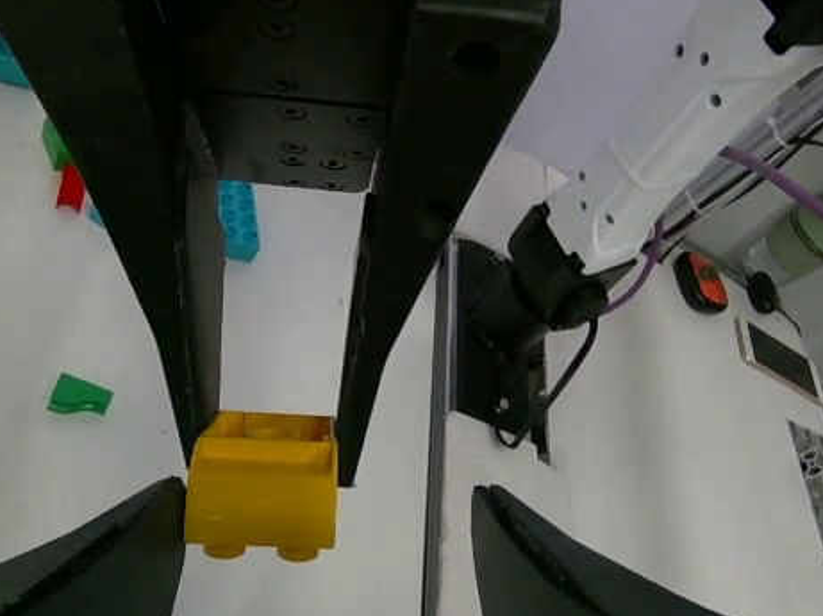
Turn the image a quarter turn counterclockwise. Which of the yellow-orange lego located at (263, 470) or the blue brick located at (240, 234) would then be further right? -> the yellow-orange lego
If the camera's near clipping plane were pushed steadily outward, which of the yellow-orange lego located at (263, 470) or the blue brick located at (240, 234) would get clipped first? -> the yellow-orange lego
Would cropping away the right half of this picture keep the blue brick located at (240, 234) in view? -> yes
